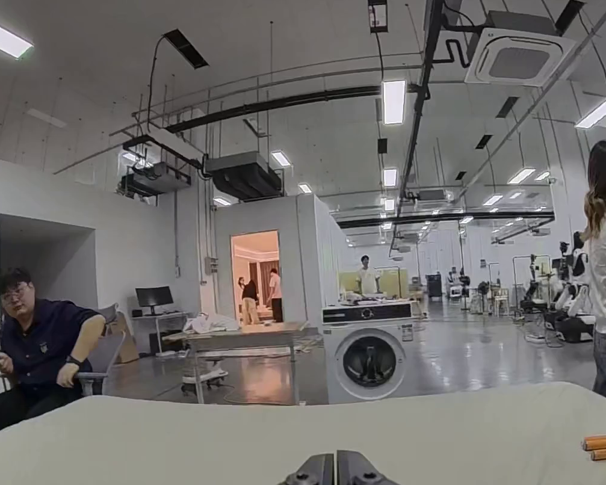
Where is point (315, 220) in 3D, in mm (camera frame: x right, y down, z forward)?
(268, -480, 7438)

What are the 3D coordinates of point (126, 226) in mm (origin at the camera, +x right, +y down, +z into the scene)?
(-3404, -418, 6128)

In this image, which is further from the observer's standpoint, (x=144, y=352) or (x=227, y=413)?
(x=144, y=352)

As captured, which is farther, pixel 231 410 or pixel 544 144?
pixel 544 144

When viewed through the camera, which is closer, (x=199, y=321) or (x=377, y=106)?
(x=199, y=321)

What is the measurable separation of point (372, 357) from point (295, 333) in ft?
1.800

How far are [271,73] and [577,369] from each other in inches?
265.33

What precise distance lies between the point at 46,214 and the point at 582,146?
10.040 meters

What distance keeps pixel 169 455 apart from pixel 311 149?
9.364m

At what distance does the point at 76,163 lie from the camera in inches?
304.38

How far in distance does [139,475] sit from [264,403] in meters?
2.398

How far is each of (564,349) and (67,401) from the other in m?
4.928

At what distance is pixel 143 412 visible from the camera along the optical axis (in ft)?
3.470

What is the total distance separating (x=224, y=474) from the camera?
24.58 inches

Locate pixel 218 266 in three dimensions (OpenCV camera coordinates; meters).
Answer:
(-1.929, 0.503, 7.707)

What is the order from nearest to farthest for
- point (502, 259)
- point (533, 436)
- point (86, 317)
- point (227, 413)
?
point (533, 436) → point (227, 413) → point (86, 317) → point (502, 259)

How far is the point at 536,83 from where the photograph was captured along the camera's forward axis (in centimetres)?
327.2

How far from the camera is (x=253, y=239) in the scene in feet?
25.538

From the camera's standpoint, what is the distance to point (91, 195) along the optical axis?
5371 millimetres

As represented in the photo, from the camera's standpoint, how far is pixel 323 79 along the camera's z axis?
651.7 cm

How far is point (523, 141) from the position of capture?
283.05 inches

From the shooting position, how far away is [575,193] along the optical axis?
557.6 centimetres

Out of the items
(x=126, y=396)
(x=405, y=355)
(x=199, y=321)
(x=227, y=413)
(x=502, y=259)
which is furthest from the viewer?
(x=502, y=259)
